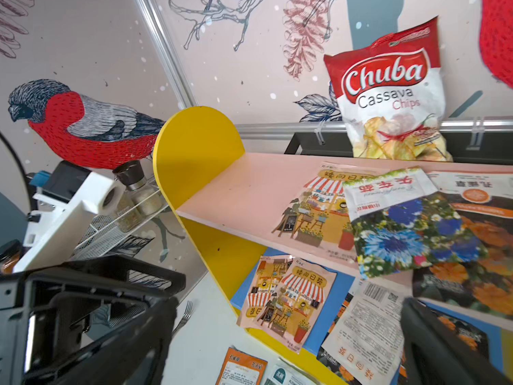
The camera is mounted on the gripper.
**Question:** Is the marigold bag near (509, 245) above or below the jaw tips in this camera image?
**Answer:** above

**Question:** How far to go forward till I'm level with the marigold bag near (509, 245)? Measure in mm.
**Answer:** 94 mm

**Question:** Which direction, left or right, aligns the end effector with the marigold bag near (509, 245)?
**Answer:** right

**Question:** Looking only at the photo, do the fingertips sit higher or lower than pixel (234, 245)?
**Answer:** lower

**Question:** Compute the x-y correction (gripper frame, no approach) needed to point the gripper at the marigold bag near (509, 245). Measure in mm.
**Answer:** 196 mm to the right, 52 mm down

